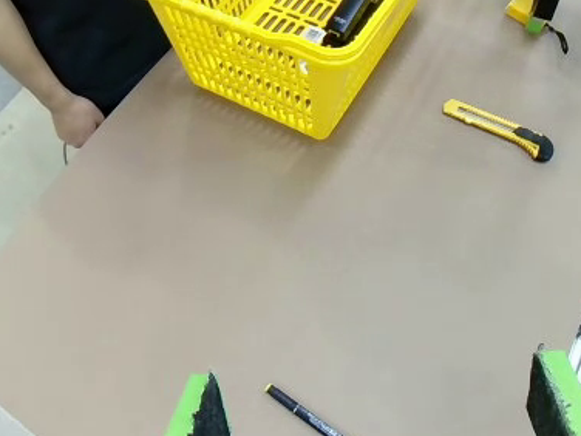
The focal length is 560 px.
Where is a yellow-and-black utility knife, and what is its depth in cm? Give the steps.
Location: (523, 136)
Endpoints: (447, 100), (552, 154)
Apparent size = √((552 − 447)² + (154 − 100)²) = 118 px
Physical size ≈ 14.4 cm
Distance from the camera = focal length × physical size / apparent size = 560 × 14.4 / 118 = 68.3 cm
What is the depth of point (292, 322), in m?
0.541
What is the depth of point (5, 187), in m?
1.566
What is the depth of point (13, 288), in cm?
53.3
